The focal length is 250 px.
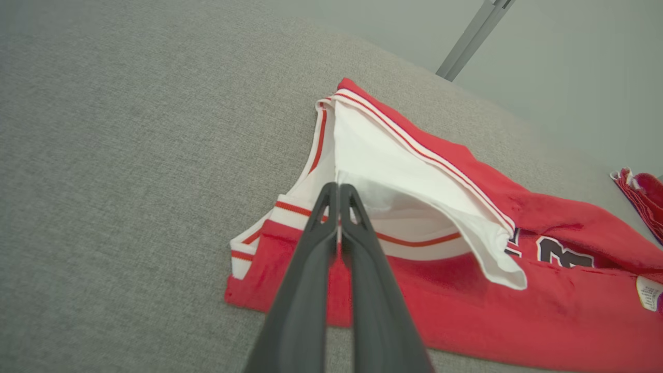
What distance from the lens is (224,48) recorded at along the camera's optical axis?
0.23 meters

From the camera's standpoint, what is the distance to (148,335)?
106 mm

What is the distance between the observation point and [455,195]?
166 millimetres

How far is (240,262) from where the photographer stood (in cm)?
12.6

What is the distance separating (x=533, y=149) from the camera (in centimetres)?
32.8

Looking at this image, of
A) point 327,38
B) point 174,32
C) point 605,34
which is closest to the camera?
point 174,32

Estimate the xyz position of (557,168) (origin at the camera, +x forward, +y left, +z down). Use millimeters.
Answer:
(320, -293, -13)

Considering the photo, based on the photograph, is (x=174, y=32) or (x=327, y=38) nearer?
(x=174, y=32)

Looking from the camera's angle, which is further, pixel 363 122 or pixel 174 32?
pixel 174 32

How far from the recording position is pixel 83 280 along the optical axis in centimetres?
10.7

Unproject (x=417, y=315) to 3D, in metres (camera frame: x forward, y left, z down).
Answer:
(0.140, -0.048, 0.076)

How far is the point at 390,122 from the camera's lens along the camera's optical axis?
18.4cm

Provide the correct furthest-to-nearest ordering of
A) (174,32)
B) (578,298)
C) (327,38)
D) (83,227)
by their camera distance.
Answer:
(327,38)
(174,32)
(578,298)
(83,227)

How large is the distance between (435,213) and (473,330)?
7.4 centimetres

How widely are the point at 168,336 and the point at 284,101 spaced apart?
0.17m

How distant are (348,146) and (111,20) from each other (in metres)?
0.23

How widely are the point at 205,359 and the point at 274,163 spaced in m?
0.11

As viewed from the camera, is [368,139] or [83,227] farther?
[368,139]

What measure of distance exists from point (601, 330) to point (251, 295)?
25.0 centimetres

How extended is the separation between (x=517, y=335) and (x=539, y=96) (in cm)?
81.3

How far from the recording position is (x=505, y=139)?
0.31 meters

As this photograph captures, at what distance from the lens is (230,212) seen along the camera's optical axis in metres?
0.14

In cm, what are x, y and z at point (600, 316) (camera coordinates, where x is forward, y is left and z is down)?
(17.6, -20.0, 10.3)
